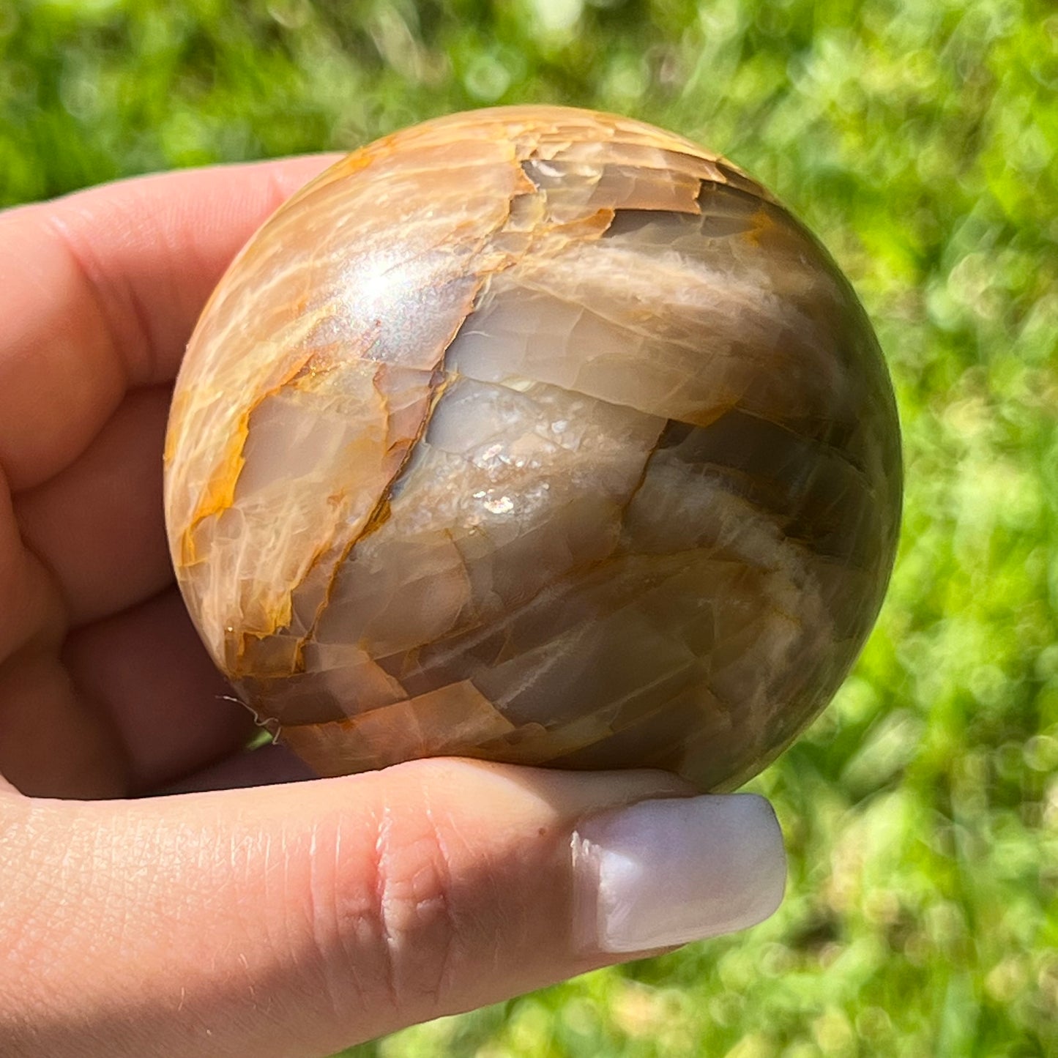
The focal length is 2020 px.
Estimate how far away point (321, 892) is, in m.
0.16
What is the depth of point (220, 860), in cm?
15.8
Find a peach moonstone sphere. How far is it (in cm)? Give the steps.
Position in the image: (535, 456)
Opposite edges: (170, 435), (895, 477)
Apparent size = sqrt((895 - 170)^2 + (477 - 435)^2) = 726 px
Physical size ≈ 5.7 cm
Depth = focal length * physical size / apparent size = 2020 * 5.7 / 726 = 15.9 cm
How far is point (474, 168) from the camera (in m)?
0.16
